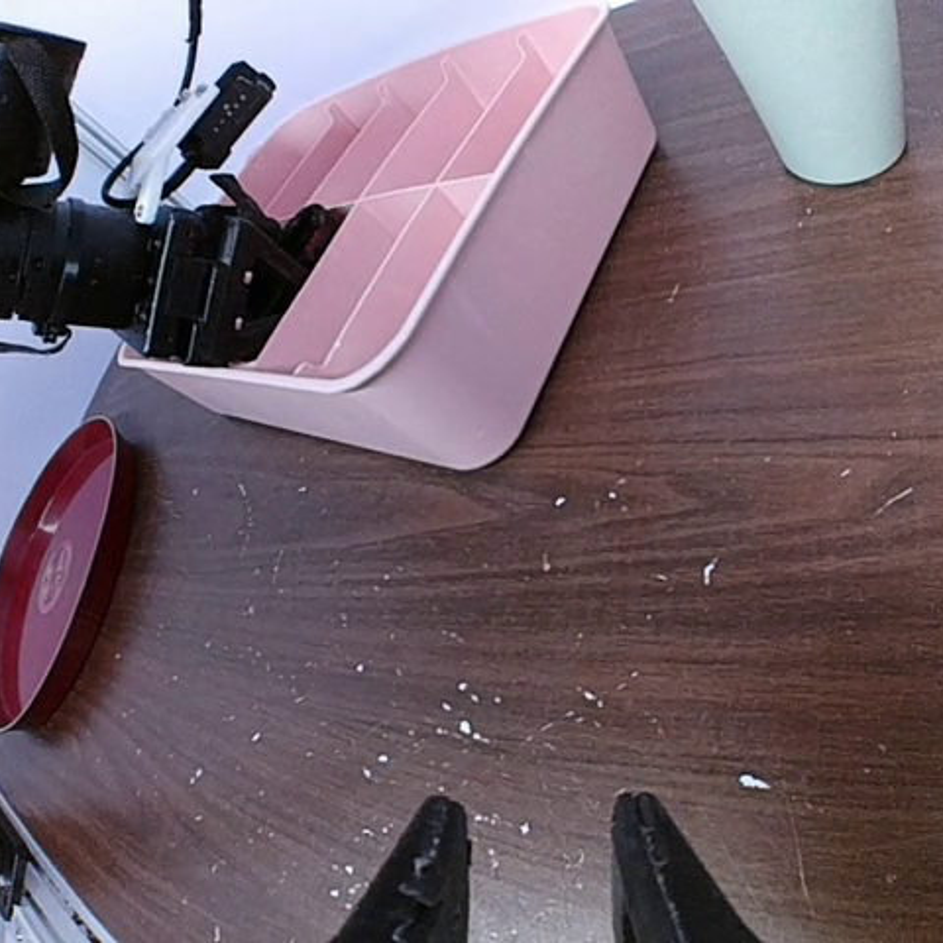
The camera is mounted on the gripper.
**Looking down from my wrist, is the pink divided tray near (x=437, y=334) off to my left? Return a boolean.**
true

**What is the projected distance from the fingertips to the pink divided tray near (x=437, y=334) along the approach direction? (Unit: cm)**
roughly 15.5 centimetres

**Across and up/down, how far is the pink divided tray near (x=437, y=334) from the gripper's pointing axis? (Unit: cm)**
left 3.2 centimetres, up 4.1 centimetres

